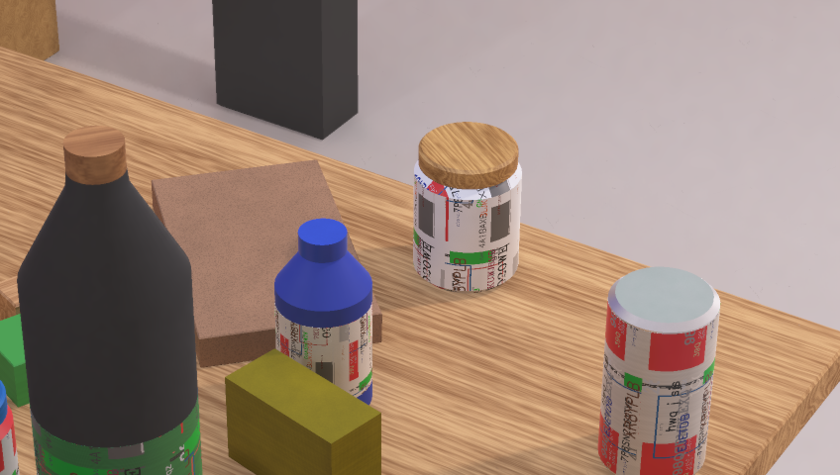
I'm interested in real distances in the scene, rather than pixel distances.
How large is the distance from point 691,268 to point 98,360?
5.410ft

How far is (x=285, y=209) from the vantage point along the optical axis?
1.607 m

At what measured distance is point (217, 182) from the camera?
1.635 m

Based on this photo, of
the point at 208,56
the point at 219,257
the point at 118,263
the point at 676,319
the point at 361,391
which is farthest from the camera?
the point at 208,56

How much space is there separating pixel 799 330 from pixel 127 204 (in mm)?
569

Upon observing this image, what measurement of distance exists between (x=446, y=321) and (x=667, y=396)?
0.229m

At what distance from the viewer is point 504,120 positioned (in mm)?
3007

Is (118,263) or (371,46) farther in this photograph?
(371,46)

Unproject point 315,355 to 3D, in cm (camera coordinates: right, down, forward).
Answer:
(-6.4, 7.3, 141.4)

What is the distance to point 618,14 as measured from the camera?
325.8 centimetres

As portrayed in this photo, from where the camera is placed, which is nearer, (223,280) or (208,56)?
(223,280)

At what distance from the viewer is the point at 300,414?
1352 millimetres

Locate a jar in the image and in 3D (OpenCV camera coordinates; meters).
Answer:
[467, 207], at (0.031, -0.020, 1.520)

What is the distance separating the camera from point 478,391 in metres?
1.473

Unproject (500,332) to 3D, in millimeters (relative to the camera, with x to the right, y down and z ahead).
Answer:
(54, 63, 1528)

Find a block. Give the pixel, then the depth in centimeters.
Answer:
[298, 422], 134.6 centimeters

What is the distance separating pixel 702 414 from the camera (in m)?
1.375

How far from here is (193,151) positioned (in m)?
1.717

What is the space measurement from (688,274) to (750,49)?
184.9cm
